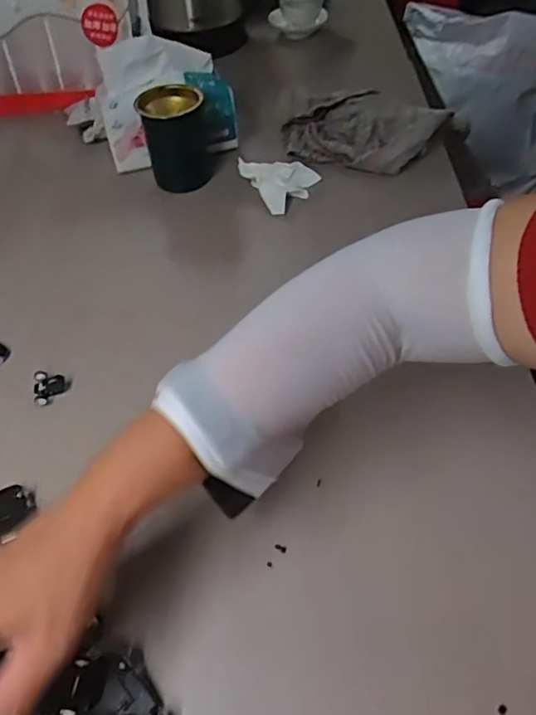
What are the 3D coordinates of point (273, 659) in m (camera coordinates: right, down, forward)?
(0.004, 0.199, 0.371)

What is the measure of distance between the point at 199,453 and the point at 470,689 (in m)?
0.234

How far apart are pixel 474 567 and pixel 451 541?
2.2cm

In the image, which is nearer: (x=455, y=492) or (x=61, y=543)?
(x=61, y=543)

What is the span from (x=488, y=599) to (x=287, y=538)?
140 mm

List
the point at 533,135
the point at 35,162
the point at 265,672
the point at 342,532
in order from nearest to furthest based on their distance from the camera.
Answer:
the point at 265,672
the point at 342,532
the point at 35,162
the point at 533,135

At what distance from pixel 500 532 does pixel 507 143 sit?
105.0 centimetres

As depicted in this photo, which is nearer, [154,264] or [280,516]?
[280,516]

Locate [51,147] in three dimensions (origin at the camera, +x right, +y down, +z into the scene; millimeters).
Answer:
(-288, -281, 753)

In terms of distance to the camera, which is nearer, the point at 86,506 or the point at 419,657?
the point at 86,506

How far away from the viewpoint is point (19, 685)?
11.20 inches

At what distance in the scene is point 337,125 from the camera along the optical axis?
708 mm

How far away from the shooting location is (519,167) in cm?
117.9

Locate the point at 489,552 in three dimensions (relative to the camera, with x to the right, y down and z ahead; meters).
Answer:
(0.152, 0.134, 0.388)

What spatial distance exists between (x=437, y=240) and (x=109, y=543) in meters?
0.249

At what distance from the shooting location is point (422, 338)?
342 mm

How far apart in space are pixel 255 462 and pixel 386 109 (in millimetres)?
533

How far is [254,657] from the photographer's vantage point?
14.61 inches

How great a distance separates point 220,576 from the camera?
1.288ft

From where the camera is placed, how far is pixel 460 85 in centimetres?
108.9

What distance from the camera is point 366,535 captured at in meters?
0.403

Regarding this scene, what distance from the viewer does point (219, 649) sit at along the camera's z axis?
371 millimetres

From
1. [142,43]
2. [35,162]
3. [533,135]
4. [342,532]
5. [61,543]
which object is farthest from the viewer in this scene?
[533,135]
